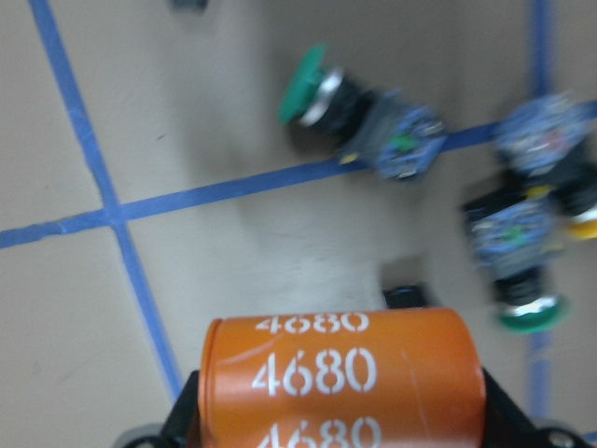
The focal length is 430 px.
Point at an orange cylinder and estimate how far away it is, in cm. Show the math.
Location: (382, 378)
Edge pixels: (201, 378), (482, 378)
Size in pixels = 482 - 201 = 281 px
Physical size ~ 7.5 cm
Depth = focal length * physical size / size in pixels = 430 * 7.5 / 281 = 11.5 cm
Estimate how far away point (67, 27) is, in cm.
25.9
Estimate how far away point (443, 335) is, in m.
0.121
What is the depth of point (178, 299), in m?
0.318
